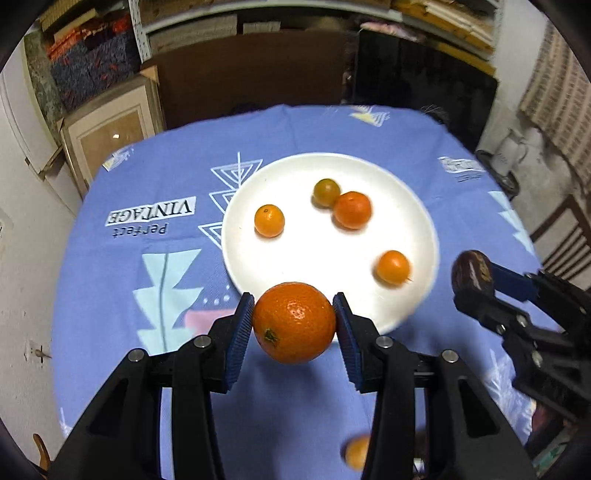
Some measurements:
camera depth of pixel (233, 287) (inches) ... 9.6
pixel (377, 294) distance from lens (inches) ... 9.1
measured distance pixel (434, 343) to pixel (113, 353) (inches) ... 15.1
